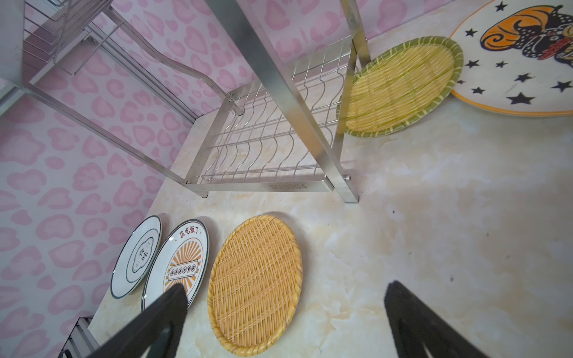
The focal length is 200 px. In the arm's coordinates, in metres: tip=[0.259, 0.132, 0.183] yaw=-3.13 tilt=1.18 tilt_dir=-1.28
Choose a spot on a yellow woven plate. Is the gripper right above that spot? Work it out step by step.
Yellow woven plate: pixel (254, 285)
Spot straight below the gripper: (376, 318)
Offset right in the picture ≈ -0.167 m
Offset up in the picture ≈ 0.044 m
Picture right, in the arm's axes = (cos(yaw), sin(yaw)) = (cos(-3.13), sin(-3.13)) = (-1.000, -0.012)
Picture up, in the arm's axes = (-sin(yaw), cos(yaw)) = (0.012, -1.000)
Move = offset right × picture right + offset up × picture up = -0.167 × (-1.000, -0.012) + 0.044 × (0.012, -1.000) = (0.168, -0.042) m
Target = tip + move = (0.259, 0.132) + (0.168, -0.042) = (0.427, 0.090) m
Distance to move = √(0.168² + (-0.042)²) = 0.173 m
Lined up (within 0.02 m)? 0.173 ≥ 0.02, so no
